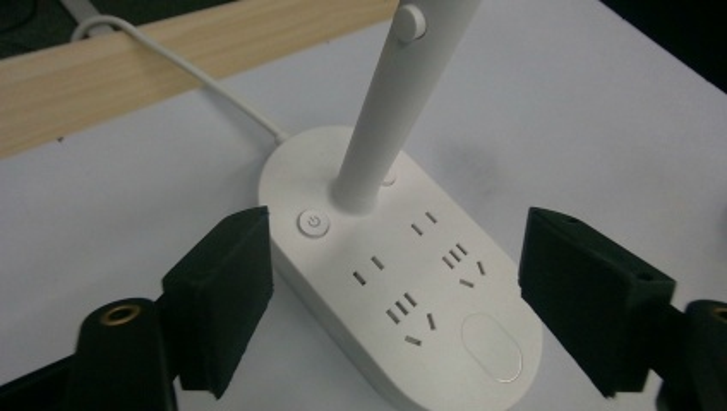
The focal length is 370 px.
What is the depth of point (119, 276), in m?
0.185
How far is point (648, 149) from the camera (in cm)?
34.7
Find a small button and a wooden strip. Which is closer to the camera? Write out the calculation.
Small button: pixel (314, 221), depth ≈ 18.8 cm
Wooden strip: pixel (71, 84), depth ≈ 25.4 cm
Depths: 18.8 < 25.4
Closer to the camera: small button
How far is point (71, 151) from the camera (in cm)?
20.9
